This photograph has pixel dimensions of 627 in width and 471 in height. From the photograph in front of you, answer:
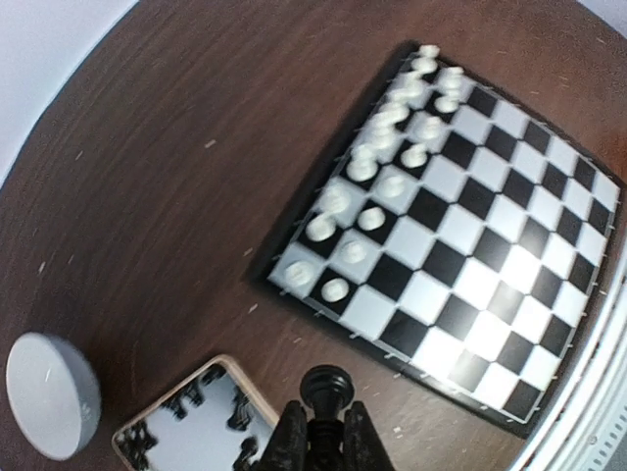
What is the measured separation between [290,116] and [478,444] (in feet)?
1.148

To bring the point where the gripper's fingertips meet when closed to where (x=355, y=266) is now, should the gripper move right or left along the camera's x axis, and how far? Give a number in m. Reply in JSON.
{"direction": "right", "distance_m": 0.024}

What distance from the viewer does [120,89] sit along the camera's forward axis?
0.315 meters

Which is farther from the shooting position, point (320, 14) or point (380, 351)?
point (320, 14)

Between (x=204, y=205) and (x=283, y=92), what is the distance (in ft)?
0.435

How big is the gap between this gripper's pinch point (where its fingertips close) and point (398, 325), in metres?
0.161

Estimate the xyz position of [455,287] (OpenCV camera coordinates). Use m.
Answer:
(0.105, 0.034, 0.244)

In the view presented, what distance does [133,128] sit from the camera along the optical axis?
11.99 inches

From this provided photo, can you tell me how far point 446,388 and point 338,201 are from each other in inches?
6.78

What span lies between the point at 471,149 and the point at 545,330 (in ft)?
0.557

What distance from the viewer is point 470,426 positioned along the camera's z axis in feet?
0.791

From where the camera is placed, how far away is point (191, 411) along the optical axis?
10.10 inches

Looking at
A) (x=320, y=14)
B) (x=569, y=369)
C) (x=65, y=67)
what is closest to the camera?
(x=569, y=369)

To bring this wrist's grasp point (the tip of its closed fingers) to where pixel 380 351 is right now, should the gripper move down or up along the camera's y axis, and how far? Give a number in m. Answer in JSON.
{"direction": "down", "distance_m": 0.029}

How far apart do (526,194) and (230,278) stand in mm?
269

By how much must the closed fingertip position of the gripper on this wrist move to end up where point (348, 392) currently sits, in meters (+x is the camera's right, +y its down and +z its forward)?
(0.008, -0.003, 0.011)

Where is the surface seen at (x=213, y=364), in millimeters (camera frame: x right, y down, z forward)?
(-91, 100, 254)

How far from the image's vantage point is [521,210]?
0.817 feet

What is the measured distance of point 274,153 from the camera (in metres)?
0.288

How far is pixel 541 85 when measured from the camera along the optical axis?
0.284 meters

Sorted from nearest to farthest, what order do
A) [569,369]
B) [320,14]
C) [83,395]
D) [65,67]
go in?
[83,395]
[569,369]
[320,14]
[65,67]

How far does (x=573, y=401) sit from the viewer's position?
0.234 metres

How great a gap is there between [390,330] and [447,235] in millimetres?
87

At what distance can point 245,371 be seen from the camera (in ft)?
0.856

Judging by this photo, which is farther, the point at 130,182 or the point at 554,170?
the point at 130,182

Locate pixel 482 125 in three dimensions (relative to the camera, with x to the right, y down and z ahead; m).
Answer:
(0.146, -0.109, 0.263)

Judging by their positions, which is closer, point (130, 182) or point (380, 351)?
point (380, 351)
